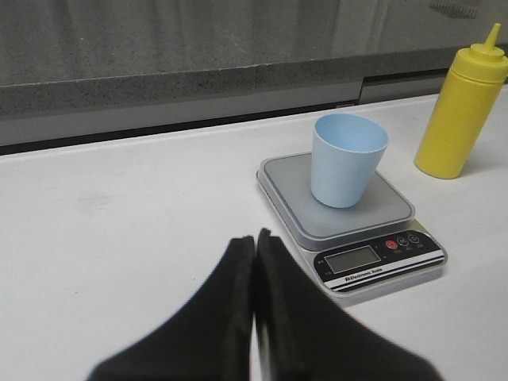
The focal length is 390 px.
Input: Scanning this photo from top to bottom, which of the cup or the bottle at (477, 75) do you reach last? Answer in JSON.
Output: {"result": "the cup"}
Input: Which of the bottle at (477, 75) or the cup leaves more empty space between itself and the bottom of the image? Answer in JSON.
Output: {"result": "the bottle"}
Input: If you nudge a selection box from the bottle at (477, 75) to the cup on this image using arrow keys, do you press left or right? Answer in JSON.
Output: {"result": "left"}
Input: In standard image pixel coordinates, would the check x(the cup) > x(the bottle at (477, 75)) pass? Answer in JSON.
Output: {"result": "no"}
Input: If the arm reached for the image centre instead of the scale at (367, 250), which way would it be off from the scale at (367, 250), left or right? Answer in JSON.
Output: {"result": "left"}
